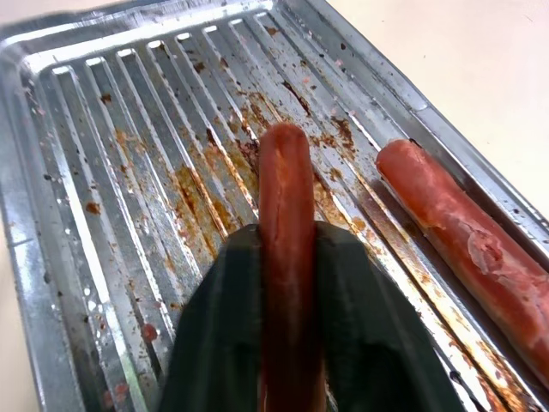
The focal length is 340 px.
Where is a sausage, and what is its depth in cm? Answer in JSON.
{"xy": [496, 270], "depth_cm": 8.5}
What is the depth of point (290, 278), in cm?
8.1
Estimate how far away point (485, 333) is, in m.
0.089
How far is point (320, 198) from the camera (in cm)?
10.8
